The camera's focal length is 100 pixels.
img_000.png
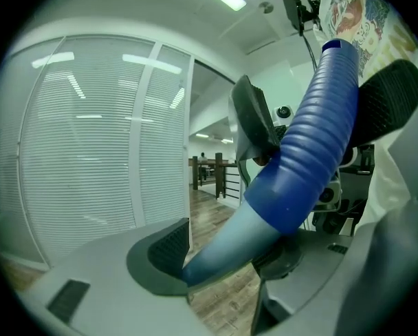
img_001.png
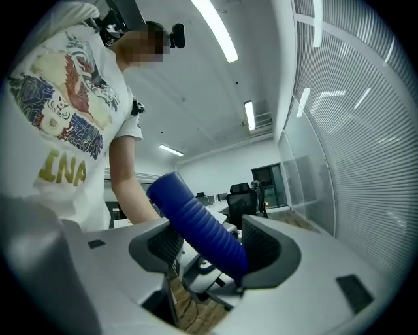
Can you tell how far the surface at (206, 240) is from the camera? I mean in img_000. It's roughly 1.30 m from the lens.
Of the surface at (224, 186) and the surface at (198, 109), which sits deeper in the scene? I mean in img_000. The surface at (198, 109), it's more distant.
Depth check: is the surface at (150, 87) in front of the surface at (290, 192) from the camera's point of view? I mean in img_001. Yes
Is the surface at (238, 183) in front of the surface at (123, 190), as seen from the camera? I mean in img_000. No
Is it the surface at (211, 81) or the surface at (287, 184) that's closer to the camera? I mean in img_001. Should be the surface at (211, 81).
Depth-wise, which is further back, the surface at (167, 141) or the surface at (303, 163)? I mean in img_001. Looks like the surface at (167, 141).
